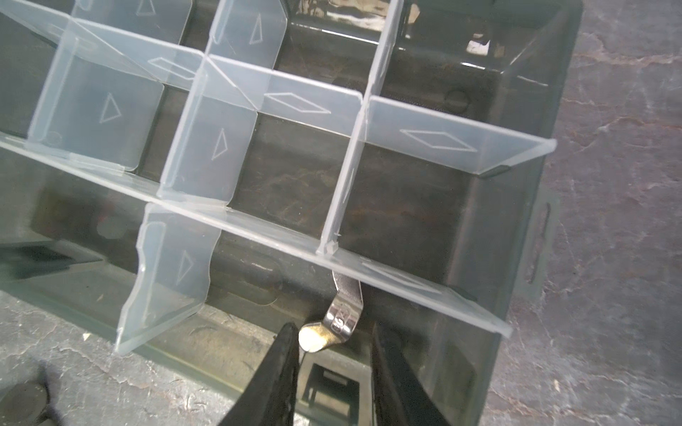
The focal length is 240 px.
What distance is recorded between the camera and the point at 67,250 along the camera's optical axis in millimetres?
157

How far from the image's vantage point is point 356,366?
13.4 centimetres

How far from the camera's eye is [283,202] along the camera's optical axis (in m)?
0.153

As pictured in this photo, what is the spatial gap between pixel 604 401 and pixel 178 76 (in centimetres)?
29.1

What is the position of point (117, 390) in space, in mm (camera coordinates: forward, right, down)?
(157, -144, 116)

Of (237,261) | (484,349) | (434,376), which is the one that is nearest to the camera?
(484,349)

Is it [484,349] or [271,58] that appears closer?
[484,349]

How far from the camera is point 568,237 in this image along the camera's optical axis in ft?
0.445

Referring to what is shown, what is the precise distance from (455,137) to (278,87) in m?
0.083

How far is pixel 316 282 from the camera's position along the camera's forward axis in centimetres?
14.5

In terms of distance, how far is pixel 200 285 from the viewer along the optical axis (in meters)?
0.142

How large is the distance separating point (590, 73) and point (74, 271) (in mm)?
331

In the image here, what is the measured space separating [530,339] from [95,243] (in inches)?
11.07

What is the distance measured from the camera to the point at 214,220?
97 millimetres

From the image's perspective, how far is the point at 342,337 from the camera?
0.408 ft

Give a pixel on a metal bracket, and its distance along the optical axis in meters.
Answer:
(337, 320), 0.125 meters

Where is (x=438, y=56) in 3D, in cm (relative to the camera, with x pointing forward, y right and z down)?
(14.6, 6.3, -8.5)

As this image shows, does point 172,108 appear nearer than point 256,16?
No

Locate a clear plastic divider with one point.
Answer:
(406, 284)
